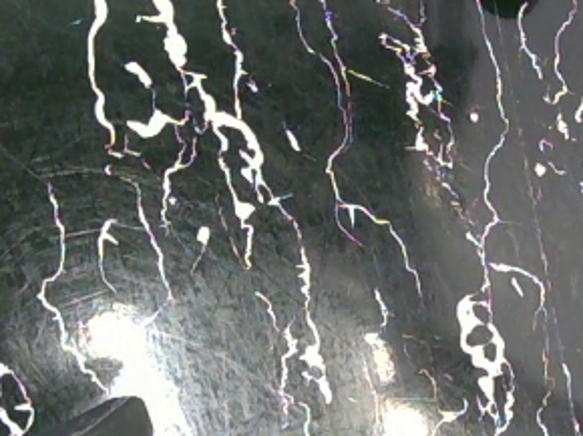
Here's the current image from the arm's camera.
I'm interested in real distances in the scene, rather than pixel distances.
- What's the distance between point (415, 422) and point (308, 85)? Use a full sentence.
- The actual distance between point (415, 422) and point (308, 85) is close to 0.163 m.
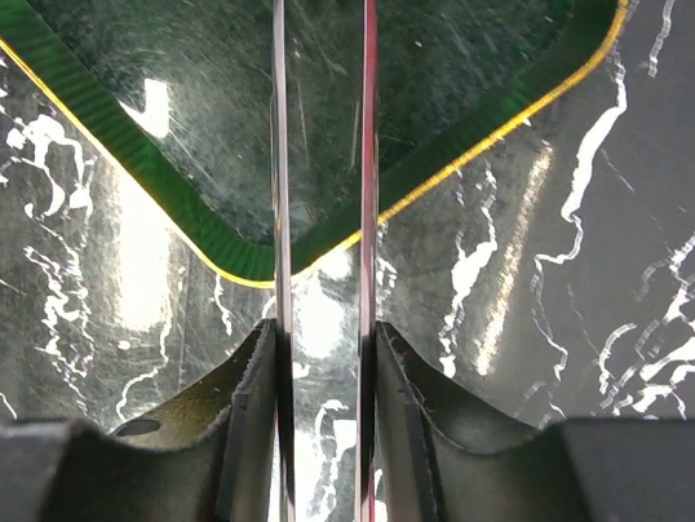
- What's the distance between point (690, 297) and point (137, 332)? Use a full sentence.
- The actual distance between point (690, 297) and point (137, 332) is close to 0.263 m.
